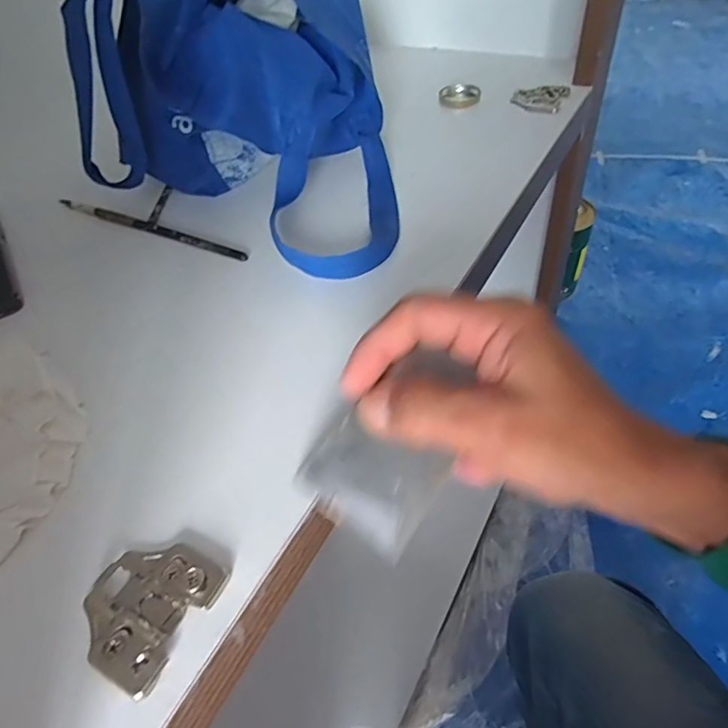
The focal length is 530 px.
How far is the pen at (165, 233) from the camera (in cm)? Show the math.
Edges: (60, 201), (248, 257)
Actual span across the line of sight ≈ 15.5 cm
Span in pixels = sqrt((248 - 60)^2 + (257 - 201)^2) = 196 px
Distance = focal length * actual span / span in pixels = 530 * 15.5 / 196 = 41.9 cm
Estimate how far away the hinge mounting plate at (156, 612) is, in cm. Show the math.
Edges: (189, 546), (98, 671)
Actual span across the line of sight ≈ 6.4 cm
Span in pixels = sqrt((189 - 98)^2 + (671 - 546)^2) = 155 px
Distance = focal length * actual span / span in pixels = 530 * 6.4 / 155 = 21.9 cm
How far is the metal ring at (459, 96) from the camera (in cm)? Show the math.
Edges: (438, 96), (480, 96)
Actual span across the line of sight ≈ 4.3 cm
Span in pixels = 480 - 438 = 42 px
Distance = focal length * actual span / span in pixels = 530 * 4.3 / 42 = 54.3 cm
